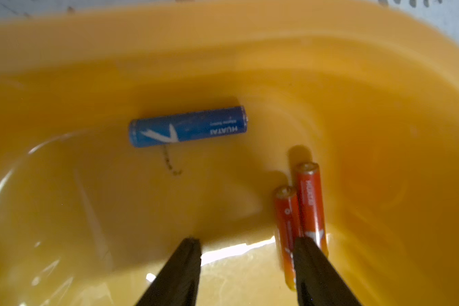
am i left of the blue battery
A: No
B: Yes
A
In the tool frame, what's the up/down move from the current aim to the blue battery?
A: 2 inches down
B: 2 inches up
B
